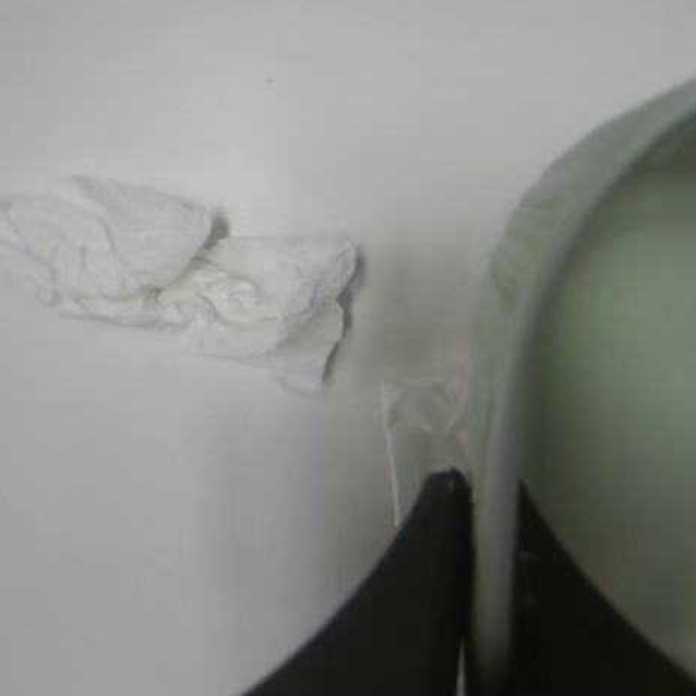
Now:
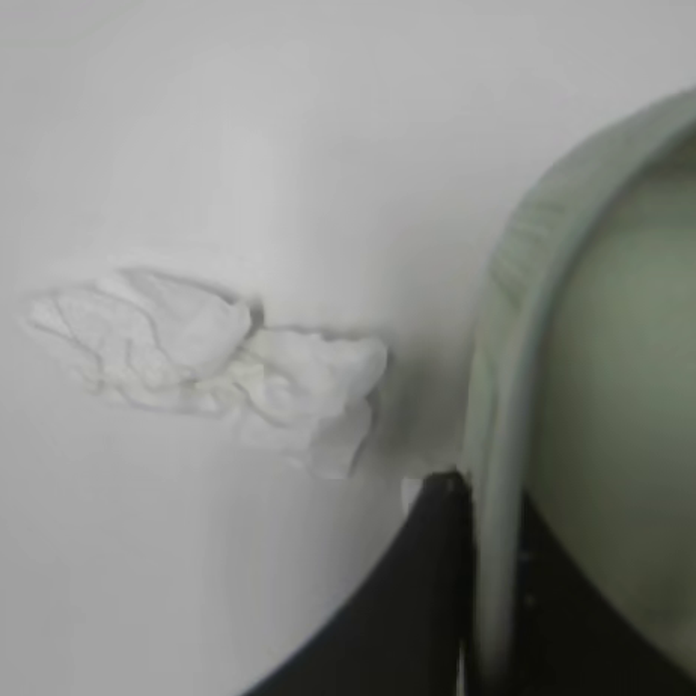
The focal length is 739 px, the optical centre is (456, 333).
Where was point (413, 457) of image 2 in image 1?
[393, 364]
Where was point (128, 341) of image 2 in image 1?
[83, 248]
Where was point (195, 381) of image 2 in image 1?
[156, 291]
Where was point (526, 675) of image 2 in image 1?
on the gripper
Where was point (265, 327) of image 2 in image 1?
[228, 236]
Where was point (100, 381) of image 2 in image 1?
[55, 293]
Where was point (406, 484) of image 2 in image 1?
[385, 390]
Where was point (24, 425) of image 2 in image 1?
out of view
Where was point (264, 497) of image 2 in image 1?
[237, 413]
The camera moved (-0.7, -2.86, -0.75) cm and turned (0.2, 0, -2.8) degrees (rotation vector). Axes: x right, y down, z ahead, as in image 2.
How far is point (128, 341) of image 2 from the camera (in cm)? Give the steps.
In image 1: (83, 248)
Lens distortion: small
With the camera's turn undone = (83, 248) rotated by (-0.2, 0, 2.8) degrees = (88, 233)
Parallax in y = 233 - 341 = -108 px
Pixels from centre = 233 - 333 = -100 px
Depth = (focal length * move down - pixels from centre * move ahead) / parallax = (739 * (-2.86) - (-100) * (-0.75)) / (-108) = (-2113.54 - 75) / (-108) = -2188.54 / (-108) = 20.3 cm
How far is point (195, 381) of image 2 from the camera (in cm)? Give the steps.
In image 1: (156, 291)
Lens distortion: small
With the camera's turn undone = (156, 291) rotated by (-0.2, 0, 2.8) degrees = (158, 279)
Parallax in y = 279 - 381 = -102 px
Pixels from centre = 279 - 333 = -54 px
Depth = (focal length * move down - pixels from centre * move ahead) / parallax = (739 * (-2.86) - (-54) * (-0.75)) / (-102) = (-2113.54 - 40.5) / (-102) = -2154.04 / (-102) = 21.1 cm
